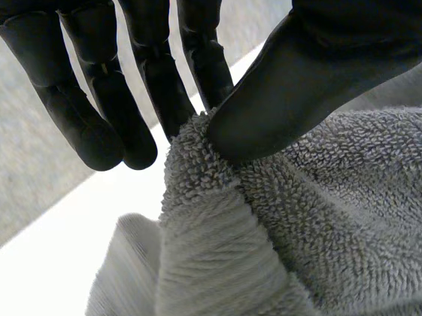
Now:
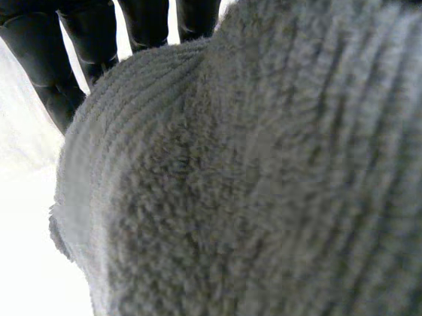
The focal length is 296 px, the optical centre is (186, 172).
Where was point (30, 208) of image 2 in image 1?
[103, 196]
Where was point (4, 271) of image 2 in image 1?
[97, 253]
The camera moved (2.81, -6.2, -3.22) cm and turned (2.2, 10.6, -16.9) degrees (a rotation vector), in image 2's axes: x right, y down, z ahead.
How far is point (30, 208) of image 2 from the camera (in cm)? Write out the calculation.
Match in image 1: (103, 196)
Lens distortion: small
Corrected for the turn = (103, 196) rotated by (-2.2, -10.6, 16.9) degrees = (35, 174)
Disparity in y = 174 - 208 = -34 px
Pixels from centre = 174 - 172 = 2 px
Depth = (focal length * move down - pixels from centre * move ahead) / disparity = (296 * (-6.2) - 2 * (-3.22)) / (-34) = (-1835.2 - (-6.44)) / (-34) = -1828.76 / (-34) = 53.8 cm
